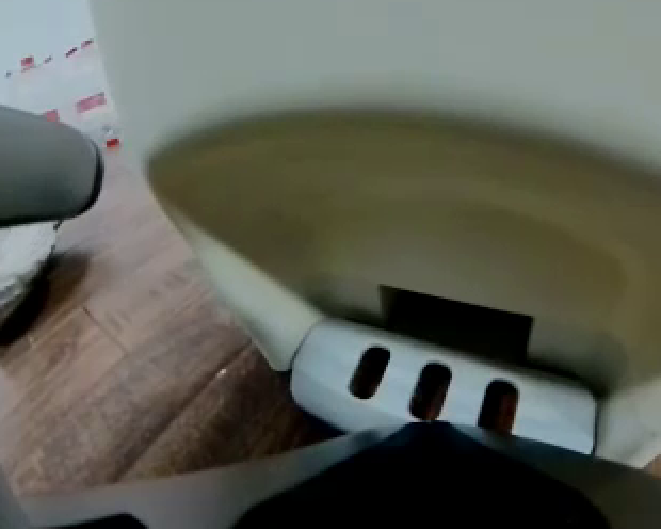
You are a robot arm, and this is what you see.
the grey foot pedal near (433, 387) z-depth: 0.110 metres.
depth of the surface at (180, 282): 0.240 metres.
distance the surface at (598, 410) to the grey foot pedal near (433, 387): 0.063 metres.
